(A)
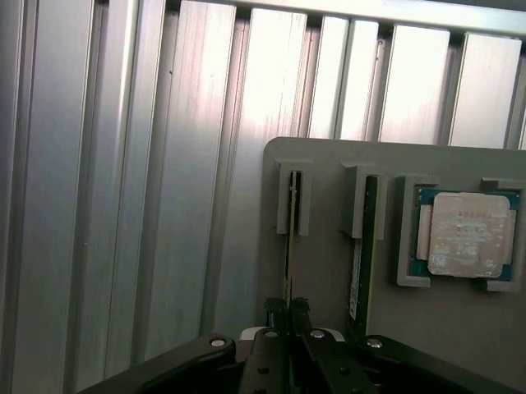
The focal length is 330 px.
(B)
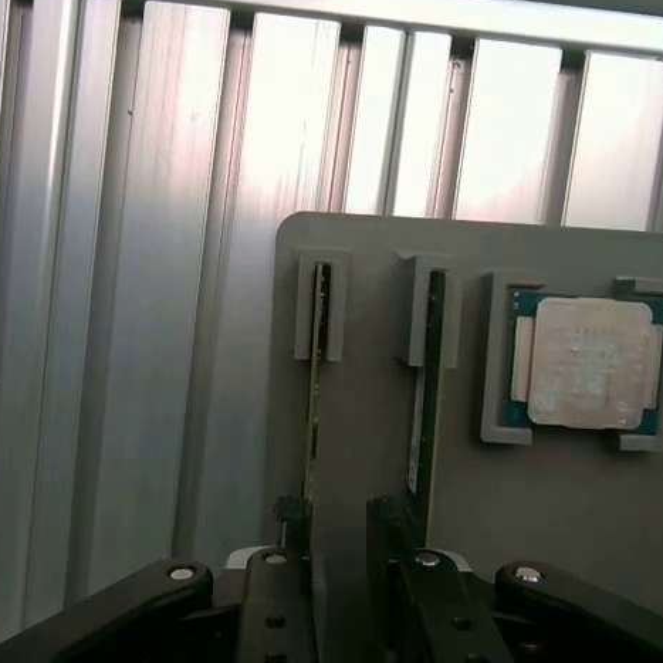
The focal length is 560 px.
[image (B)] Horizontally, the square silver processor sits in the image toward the right.
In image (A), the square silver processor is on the right.
